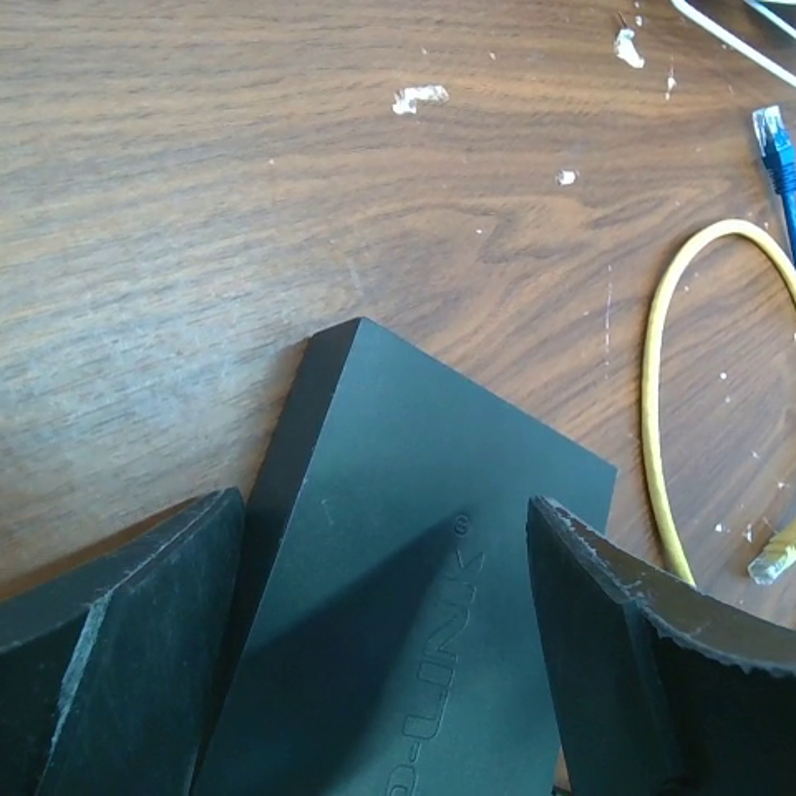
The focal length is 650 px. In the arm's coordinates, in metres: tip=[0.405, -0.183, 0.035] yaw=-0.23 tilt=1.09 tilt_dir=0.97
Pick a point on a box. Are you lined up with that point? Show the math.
Box: at (410, 581)
Where the gripper would land if it went straight down: (384, 509)
Error right in the image: about 0.006 m
Error up in the image: about -0.016 m
Image right, in the arm's axes = (cos(yaw), sin(yaw)) = (cos(-0.23), sin(-0.23)) = (0.974, -0.228)
Image up, in the arm's axes = (-sin(yaw), cos(yaw)) = (0.228, 0.974)
Move = error right * image right + error up * image up = 0.006 * (0.974, -0.228) + (-0.016) * (0.228, 0.974) = (0.002, -0.017) m
New position = tip + move = (0.405, -0.183) + (0.002, -0.017) = (0.407, -0.200) m
Distance to move = sqrt(0.002^2 + (-0.017)^2) = 0.017 m
Lined up (within 0.02 m)? 0.017 < 0.02, so yes
